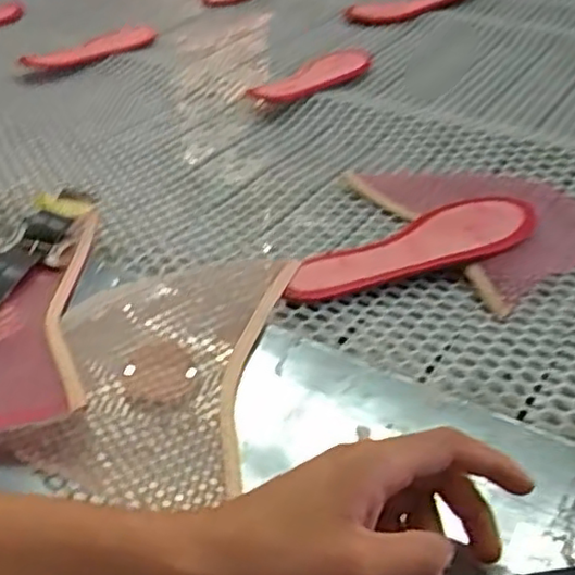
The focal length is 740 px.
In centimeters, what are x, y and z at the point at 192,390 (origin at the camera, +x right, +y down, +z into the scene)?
(-5.8, 6.4, 45.1)

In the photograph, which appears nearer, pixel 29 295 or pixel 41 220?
pixel 29 295

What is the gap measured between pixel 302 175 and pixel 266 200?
5.5 centimetres

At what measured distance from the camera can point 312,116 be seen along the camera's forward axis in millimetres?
860

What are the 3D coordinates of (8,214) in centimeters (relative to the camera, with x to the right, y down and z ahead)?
(-25.0, -6.5, 65.7)

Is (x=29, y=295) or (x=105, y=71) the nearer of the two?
(x=29, y=295)

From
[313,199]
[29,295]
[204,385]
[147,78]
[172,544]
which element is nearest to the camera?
[172,544]

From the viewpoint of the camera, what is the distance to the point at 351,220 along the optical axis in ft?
2.20

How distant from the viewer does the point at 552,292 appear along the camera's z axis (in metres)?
0.57

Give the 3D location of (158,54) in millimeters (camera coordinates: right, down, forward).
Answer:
(-180, -322, 1041)

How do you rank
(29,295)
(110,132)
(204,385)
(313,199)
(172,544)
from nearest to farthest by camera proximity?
(172,544) → (204,385) → (29,295) → (313,199) → (110,132)

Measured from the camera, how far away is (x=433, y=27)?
3.717 feet

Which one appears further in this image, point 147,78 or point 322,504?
point 147,78

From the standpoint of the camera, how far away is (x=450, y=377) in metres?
0.49

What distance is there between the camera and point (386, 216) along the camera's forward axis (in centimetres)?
66.4

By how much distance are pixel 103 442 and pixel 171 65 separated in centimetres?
70.2

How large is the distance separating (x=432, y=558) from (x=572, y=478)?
0.12 m

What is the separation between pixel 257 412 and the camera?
45.4cm

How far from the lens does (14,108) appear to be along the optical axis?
0.90m

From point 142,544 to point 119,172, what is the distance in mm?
525

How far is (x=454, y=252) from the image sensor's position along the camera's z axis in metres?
0.59

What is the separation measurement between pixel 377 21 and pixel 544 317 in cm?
70.2

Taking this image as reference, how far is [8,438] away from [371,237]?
0.34 metres
